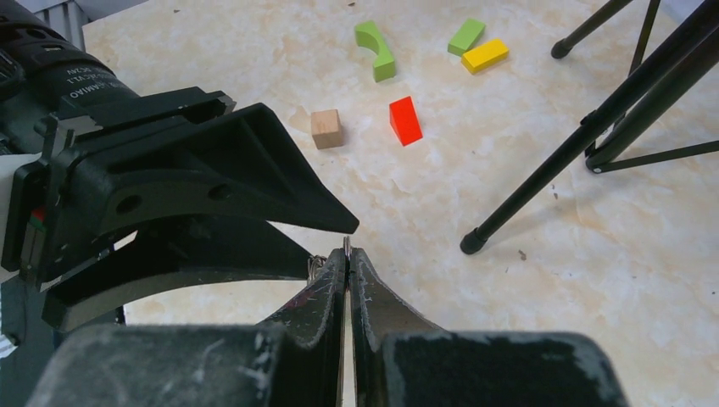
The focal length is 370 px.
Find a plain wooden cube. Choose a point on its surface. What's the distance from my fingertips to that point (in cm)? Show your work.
Where the fingertips would meet: pixel (349, 256), depth ≈ 14.9 cm
Plain wooden cube: pixel (328, 137), depth ≈ 39.9 cm
Forward = object depth - fingertip depth = 39.9 - 14.9 = 25.0 cm
Right of the fingertips ≈ -3.0 cm
Down from the fingertips ≈ -9.5 cm
Total distance = sqrt(forward^2 + right^2 + down^2) = sqrt(25.0^2 + (-3.0)^2 + (-9.5)^2) = 26.9 cm
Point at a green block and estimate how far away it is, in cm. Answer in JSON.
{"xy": [470, 31], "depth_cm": 44.8}
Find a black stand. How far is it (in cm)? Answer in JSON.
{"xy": [660, 71], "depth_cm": 19.6}
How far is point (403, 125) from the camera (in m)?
0.401
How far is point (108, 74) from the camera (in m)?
0.152
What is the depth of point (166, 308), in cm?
36.3
